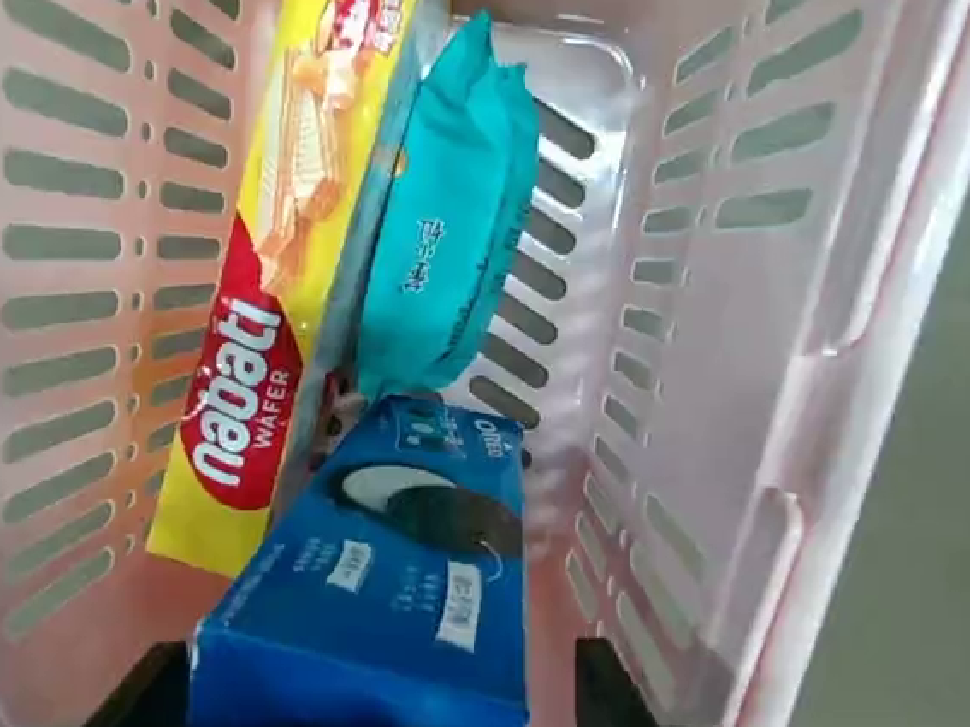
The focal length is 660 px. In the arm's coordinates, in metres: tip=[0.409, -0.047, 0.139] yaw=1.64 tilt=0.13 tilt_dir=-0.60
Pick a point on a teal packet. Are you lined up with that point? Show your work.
Teal packet: pixel (449, 238)
Spot straight below the gripper: (388, 645)
Error right in the picture ≈ 0.011 m
Error up in the picture ≈ 0.095 m
Picture right, in the arm's axes = (cos(yaw), sin(yaw)) = (cos(1.64), sin(1.64)) = (-0.069, 0.998)
Picture up, in the arm's axes = (-sin(yaw), cos(yaw)) = (-0.998, -0.069)
Move = error right * picture right + error up * picture up = 0.011 * (-0.069, 0.998) + 0.095 * (-0.998, -0.069) = (-0.096, 0.004) m
Goal = tip + move = (0.409, -0.047) + (-0.096, 0.004) = (0.313, -0.043) m
Length of the move = sqrt((-0.096)^2 + 0.004^2) = 0.096 m
Lined up (within 0.02 m)? 0.096 >= 0.02, so no
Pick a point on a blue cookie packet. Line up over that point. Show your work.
Blue cookie packet: pixel (373, 650)
Spot straight below the gripper: (388, 645)
Error right in the picture ≈ 0.002 m
Error up in the picture ≈ 0.021 m
Picture right, in the arm's axes = (cos(yaw), sin(yaw)) = (cos(1.64), sin(1.64)) = (-0.069, 0.998)
Picture up, in the arm's axes = (-sin(yaw), cos(yaw)) = (-0.998, -0.069)
Move = error right * picture right + error up * picture up = 0.002 * (-0.069, 0.998) + 0.021 * (-0.998, -0.069) = (-0.021, 0.001) m
Goal = tip + move = (0.409, -0.047) + (-0.021, 0.001) = (0.388, -0.046) m
Length of the move = sqrt((-0.021)^2 + 0.001^2) = 0.021 m
Lined up to begin with (within 0.02 m)? 0.021 >= 0.02, so no
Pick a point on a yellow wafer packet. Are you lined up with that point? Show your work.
Yellow wafer packet: pixel (277, 325)
Spot straight below the gripper: (388, 645)
Error right in the picture ≈ -0.034 m
Error up in the picture ≈ 0.072 m
Picture right, in the arm's axes = (cos(yaw), sin(yaw)) = (cos(1.64), sin(1.64)) = (-0.069, 0.998)
Picture up, in the arm's axes = (-sin(yaw), cos(yaw)) = (-0.998, -0.069)
Move = error right * picture right + error up * picture up = -0.034 * (-0.069, 0.998) + 0.072 * (-0.998, -0.069) = (-0.070, -0.039) m
Goal = tip + move = (0.409, -0.047) + (-0.070, -0.039) = (0.339, -0.086) m
Length of the move = sqrt((-0.070)^2 + (-0.039)^2) = 0.080 m
Lined up (within 0.02 m)? 0.080 >= 0.02, so no
